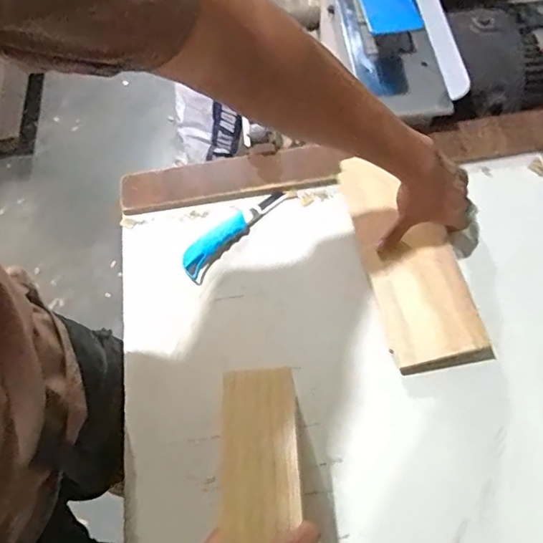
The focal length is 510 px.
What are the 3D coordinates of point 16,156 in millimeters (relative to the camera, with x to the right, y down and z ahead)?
(-1000, -452, 2002)

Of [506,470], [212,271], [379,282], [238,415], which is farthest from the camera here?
[212,271]

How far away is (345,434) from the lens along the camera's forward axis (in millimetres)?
632

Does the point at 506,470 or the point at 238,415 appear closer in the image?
the point at 238,415

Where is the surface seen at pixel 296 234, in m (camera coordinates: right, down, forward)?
(0.038, -0.056, 0.772)

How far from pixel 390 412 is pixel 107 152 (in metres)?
1.785

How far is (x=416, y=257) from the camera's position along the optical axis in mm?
689

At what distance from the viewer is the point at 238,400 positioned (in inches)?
21.39

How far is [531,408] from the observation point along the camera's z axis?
639mm

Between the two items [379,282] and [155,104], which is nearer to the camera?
[379,282]

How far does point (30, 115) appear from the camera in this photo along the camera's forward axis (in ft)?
6.761

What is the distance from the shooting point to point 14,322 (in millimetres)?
438

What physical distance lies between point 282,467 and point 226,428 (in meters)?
0.070

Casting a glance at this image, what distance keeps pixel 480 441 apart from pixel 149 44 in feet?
1.824

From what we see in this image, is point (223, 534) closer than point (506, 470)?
Yes

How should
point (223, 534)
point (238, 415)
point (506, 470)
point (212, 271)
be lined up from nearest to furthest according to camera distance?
point (223, 534), point (238, 415), point (506, 470), point (212, 271)

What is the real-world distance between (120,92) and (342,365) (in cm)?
187.3

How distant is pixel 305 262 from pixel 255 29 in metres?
0.384

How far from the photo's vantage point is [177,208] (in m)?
0.788

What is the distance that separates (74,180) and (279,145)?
1454mm

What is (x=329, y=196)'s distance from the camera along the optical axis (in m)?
0.791

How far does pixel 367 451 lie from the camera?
62.2cm

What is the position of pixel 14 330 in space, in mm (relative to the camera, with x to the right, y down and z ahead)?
(-220, 51, 436)
